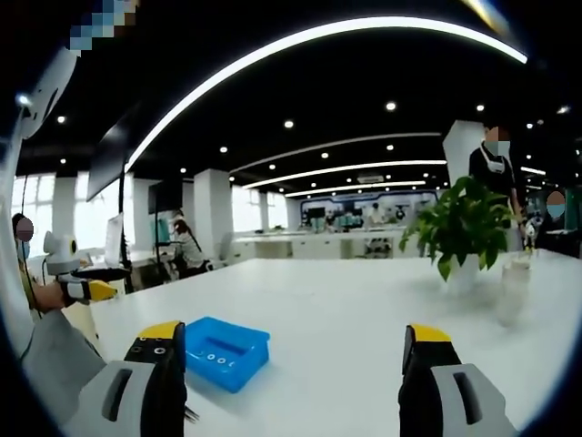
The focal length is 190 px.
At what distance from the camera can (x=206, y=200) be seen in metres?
3.92

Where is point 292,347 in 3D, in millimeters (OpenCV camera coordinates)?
(-2, 220, 329)

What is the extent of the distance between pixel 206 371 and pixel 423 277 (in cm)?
75.8

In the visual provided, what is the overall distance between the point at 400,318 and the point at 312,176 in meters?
5.00

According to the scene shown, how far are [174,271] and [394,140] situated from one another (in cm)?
467.8

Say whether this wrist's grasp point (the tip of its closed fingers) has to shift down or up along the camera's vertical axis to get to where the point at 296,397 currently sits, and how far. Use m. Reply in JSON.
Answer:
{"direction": "down", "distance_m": 0.165}

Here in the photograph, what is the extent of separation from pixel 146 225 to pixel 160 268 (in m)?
2.71

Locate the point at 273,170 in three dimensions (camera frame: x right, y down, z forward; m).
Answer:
(-0.549, -1.751, 5.056)

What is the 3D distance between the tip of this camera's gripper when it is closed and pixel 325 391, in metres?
0.18

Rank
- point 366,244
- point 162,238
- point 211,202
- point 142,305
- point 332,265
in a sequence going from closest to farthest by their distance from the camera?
point 142,305, point 332,265, point 162,238, point 211,202, point 366,244

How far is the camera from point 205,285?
0.76 metres

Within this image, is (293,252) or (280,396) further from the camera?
(293,252)

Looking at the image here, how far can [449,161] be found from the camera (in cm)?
253.4

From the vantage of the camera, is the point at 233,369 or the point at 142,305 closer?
the point at 233,369

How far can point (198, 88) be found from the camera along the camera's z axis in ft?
4.43

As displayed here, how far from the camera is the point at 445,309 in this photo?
13.57 inches

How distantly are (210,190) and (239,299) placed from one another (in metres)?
3.86

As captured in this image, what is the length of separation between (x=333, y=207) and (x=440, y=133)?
3.38 meters

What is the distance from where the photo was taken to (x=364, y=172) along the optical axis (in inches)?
189.55

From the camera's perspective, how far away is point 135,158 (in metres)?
2.38

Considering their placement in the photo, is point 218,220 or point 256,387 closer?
point 256,387

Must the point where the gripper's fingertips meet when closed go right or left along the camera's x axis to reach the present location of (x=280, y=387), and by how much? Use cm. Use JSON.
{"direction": "left", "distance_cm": 2.3}

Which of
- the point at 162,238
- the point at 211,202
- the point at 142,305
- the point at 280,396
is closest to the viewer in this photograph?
the point at 280,396

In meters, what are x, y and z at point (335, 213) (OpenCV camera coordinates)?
(1.111, -0.554, 4.991)

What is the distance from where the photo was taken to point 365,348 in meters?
0.29

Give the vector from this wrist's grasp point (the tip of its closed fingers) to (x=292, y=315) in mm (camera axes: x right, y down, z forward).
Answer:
(-6, 151, 349)

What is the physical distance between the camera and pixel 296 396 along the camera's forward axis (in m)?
0.20
